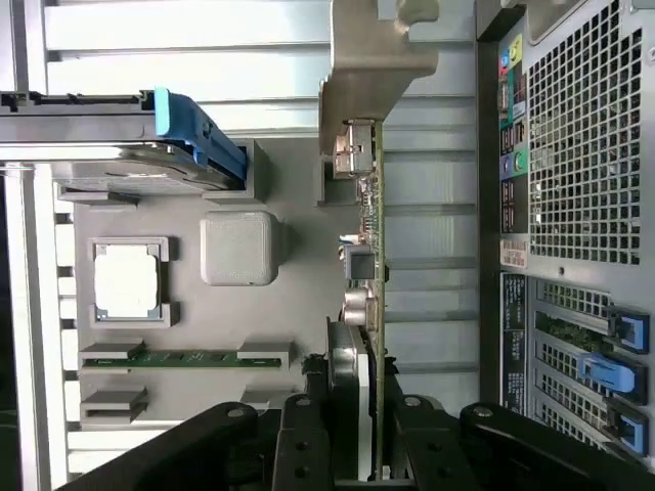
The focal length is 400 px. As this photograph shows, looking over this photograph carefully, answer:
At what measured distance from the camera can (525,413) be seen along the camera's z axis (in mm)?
288

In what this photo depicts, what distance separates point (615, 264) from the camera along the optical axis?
0.561 ft

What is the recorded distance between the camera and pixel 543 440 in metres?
0.090

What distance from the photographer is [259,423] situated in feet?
0.345

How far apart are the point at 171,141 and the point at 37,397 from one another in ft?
0.906

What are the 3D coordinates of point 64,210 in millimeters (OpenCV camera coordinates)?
(-197, -30, 301)

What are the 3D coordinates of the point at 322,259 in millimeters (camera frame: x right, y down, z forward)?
(-3, 6, 296)

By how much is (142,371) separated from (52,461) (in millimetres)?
129

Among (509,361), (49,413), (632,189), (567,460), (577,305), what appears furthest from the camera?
(49,413)

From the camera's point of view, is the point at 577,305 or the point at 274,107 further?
the point at 274,107

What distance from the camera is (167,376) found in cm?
29.9

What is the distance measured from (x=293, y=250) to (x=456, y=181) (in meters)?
0.130

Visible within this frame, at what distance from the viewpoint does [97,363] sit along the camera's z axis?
27.4 centimetres

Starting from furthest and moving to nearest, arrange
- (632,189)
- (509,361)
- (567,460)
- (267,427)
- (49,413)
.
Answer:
1. (49,413)
2. (509,361)
3. (632,189)
4. (267,427)
5. (567,460)

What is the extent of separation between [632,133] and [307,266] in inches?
7.95

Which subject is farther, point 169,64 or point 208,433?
point 169,64

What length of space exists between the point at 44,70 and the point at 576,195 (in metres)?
0.364

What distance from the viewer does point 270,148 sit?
292 mm

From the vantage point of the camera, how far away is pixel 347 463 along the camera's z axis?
0.381 feet

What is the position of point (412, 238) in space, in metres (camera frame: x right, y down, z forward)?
(0.064, -0.009, 0.299)

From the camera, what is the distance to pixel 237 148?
237 mm

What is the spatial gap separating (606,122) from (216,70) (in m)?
0.249

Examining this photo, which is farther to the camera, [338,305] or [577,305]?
[338,305]
